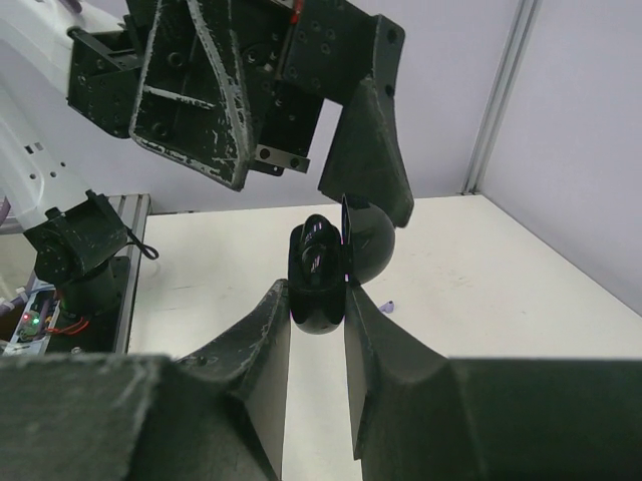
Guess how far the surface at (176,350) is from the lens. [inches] 17.7 inches
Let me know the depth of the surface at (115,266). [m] 0.552 metres
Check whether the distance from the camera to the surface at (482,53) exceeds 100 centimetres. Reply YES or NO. NO
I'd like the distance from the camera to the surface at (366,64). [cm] 20.4 centimetres
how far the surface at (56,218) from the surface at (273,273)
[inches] 11.1 inches
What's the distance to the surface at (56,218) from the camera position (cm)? 38.8 centimetres
